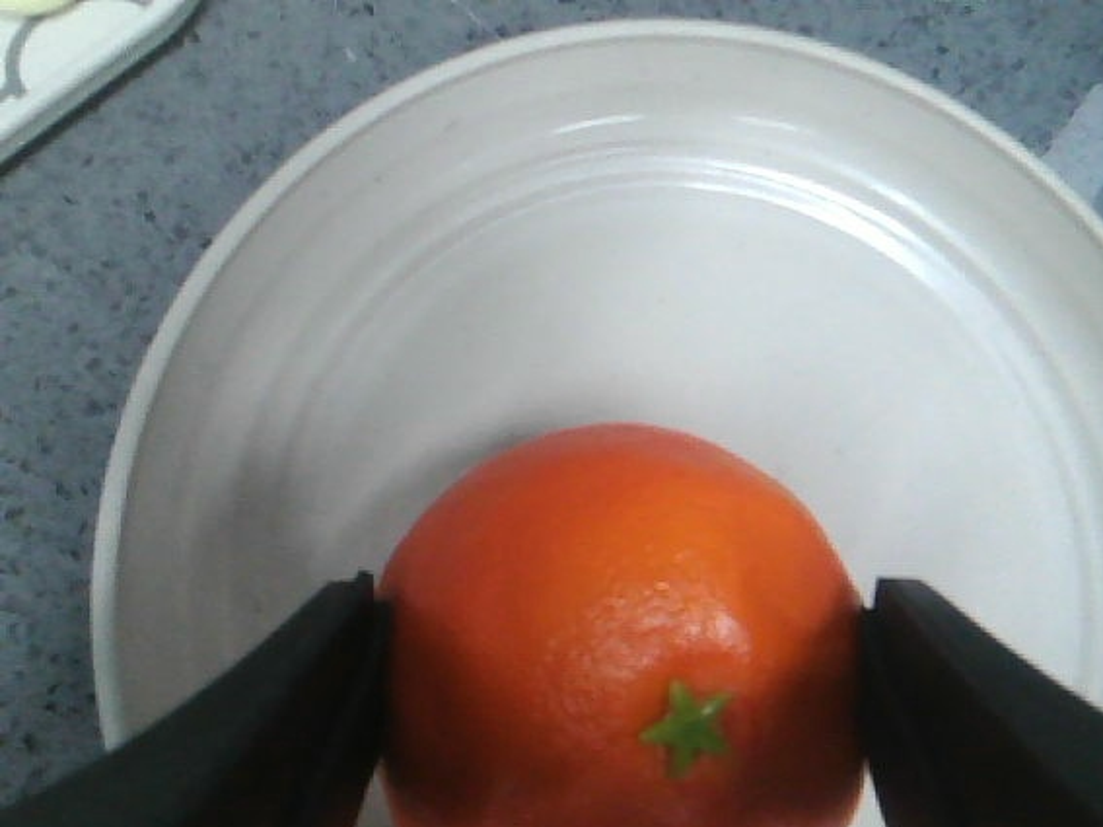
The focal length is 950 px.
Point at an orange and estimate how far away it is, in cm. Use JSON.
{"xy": [625, 748], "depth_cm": 9.9}
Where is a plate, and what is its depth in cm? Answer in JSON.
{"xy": [732, 234], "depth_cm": 19.6}
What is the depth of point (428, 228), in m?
0.179
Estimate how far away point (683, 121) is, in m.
0.188
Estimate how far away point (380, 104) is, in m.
0.164
